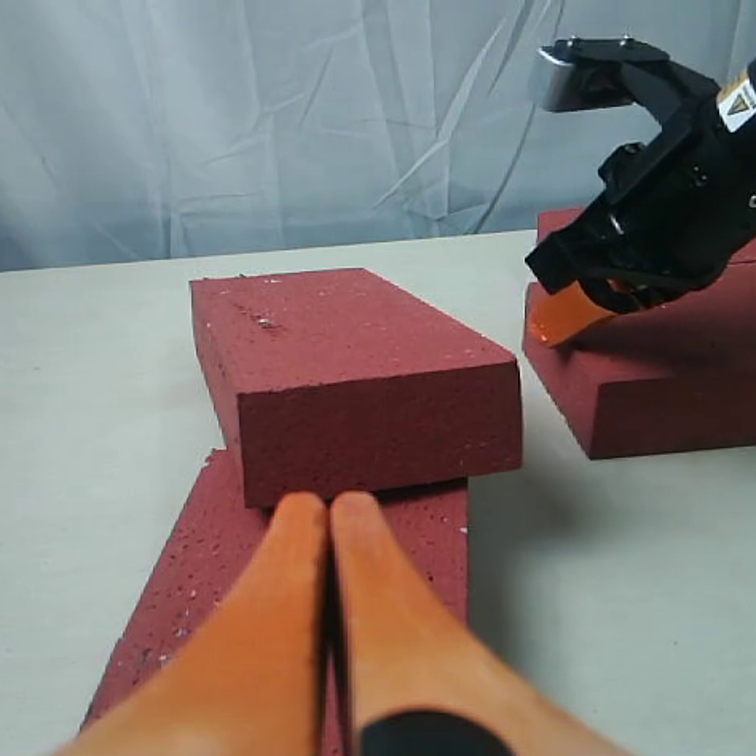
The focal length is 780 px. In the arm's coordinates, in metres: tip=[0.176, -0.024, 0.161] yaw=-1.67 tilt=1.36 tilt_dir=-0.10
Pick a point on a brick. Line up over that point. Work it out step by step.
Brick: at (405, 399)
Where the gripper would land: below the image
Offset right in the image: about 0.028 m
Offset up in the image: about 0.150 m
Image right, in the arm's axes = (cos(yaw), sin(yaw)) = (cos(-1.67), sin(-1.67)) = (-0.099, -0.995)
Image up, in the arm's axes = (-sin(yaw), cos(yaw)) = (0.995, -0.099)
Move = offset right * image right + offset up * image up = 0.028 * (-0.099, -0.995) + 0.150 * (0.995, -0.099) = (0.146, -0.043) m
Goal = tip + move = (0.176, -0.024) + (0.146, -0.043) = (0.322, -0.067) m
Distance to move = sqrt(0.146^2 + (-0.043)^2) = 0.152 m
Lined up to begin with (within 0.02 m)? 0.152 >= 0.02, so no
